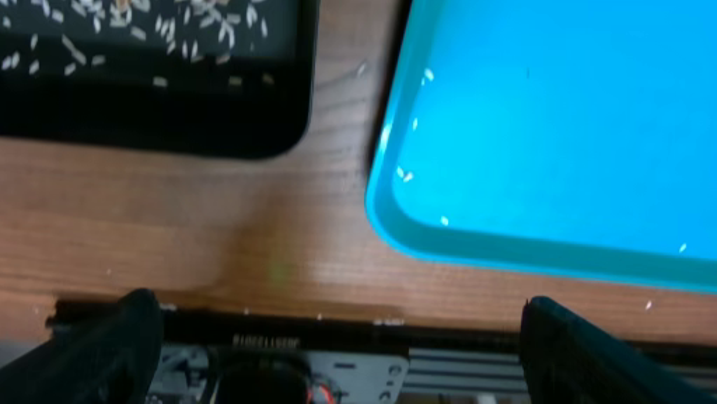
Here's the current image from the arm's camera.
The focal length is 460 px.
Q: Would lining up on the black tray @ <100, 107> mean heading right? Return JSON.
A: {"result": false}
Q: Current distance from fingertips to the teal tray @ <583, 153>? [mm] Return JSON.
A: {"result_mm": 194}
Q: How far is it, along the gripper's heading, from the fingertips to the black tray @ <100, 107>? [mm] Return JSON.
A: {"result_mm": 131}
